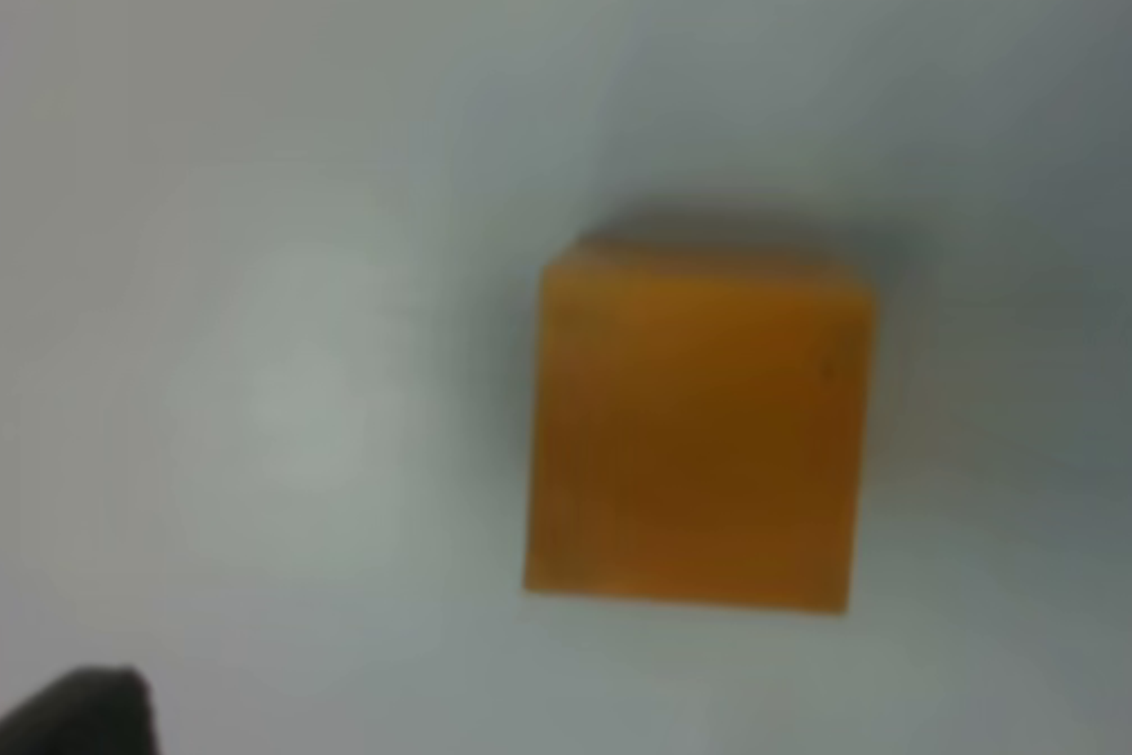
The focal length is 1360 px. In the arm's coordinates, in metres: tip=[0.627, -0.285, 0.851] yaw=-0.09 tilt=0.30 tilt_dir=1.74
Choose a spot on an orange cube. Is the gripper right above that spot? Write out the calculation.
Orange cube: at (697, 428)
Spot straight below the gripper: (692, 574)
Offset right in the picture: about 0.000 m
Offset up in the picture: about 0.019 m
Picture right, in the arm's axes = (cos(yaw), sin(yaw)) = (cos(-0.09), sin(-0.09)) = (0.996, -0.090)
Picture up, in the arm's axes = (-sin(yaw), cos(yaw)) = (0.090, 0.996)
Move = offset right * picture right + offset up * picture up = 0.000 * (0.996, -0.090) + 0.019 * (0.090, 0.996) = (0.002, 0.019) m
New position = tip + move = (0.627, -0.285) + (0.002, 0.019) = (0.629, -0.266) m
Distance to move = sqrt(0.002^2 + 0.019^2) = 0.019 m
Lined up (within 0.02 m)? 0.019 < 0.02, so yes
